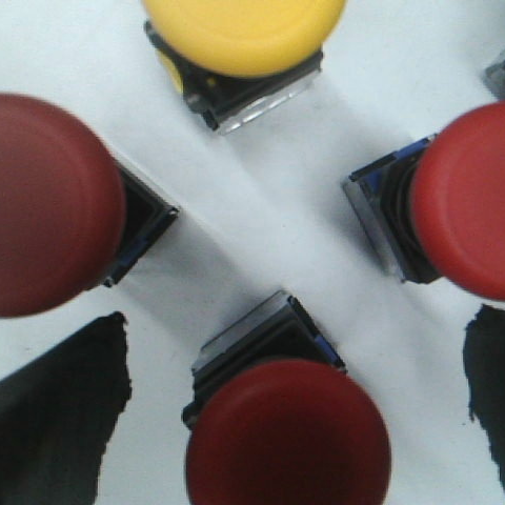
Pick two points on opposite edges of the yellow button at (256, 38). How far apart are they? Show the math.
True span ≈ 2.9 cm
Edge pixels: (164, 38), (325, 38)
Apparent span = 325 − 164 = 161 px
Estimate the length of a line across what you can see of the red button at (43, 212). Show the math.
True span ≈ 3.5 cm
Edge pixels: (43, 102), (43, 309)
Apparent span = 309 − 102 = 207 px
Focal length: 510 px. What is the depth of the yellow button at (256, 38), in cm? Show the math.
Depth = focal length × true span ÷ apparent span = 510 × 2.9 ÷ 161 = 9.2 cm
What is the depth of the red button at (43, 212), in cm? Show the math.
Depth = focal length × true span ÷ apparent span = 510 × 3.5 ÷ 207 = 8.6 cm
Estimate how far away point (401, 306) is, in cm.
17.2
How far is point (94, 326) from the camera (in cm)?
9.9
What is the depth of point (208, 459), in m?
0.09
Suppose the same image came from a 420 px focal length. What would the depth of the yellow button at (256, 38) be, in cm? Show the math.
Depth = focal length × true span ÷ apparent span = 420 × 2.9 ÷ 161 = 7.6 cm
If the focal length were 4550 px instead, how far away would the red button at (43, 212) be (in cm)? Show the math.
Depth = focal length × true span ÷ apparent span = 4550 × 3.5 ÷ 207 = 76.9 cm
